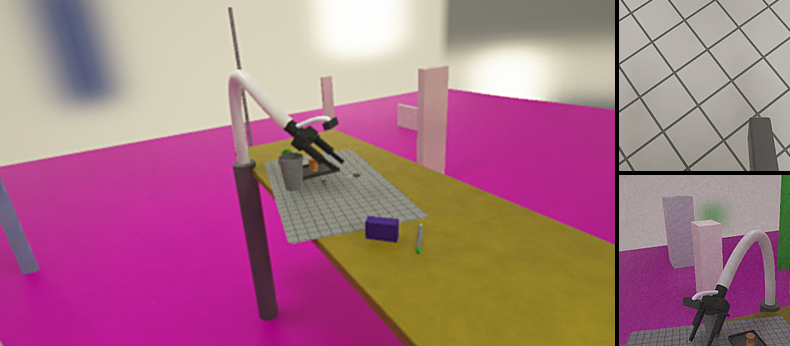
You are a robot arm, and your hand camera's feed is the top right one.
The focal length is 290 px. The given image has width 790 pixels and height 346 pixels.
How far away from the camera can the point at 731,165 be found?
7.45 inches

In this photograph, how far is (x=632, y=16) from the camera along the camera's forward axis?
0.213m

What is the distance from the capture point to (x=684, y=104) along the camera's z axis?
7.81 inches

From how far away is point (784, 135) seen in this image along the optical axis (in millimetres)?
191

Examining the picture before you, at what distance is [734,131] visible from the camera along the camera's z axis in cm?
19.3

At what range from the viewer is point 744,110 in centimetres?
19.6

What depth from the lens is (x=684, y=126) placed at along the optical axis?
196 mm
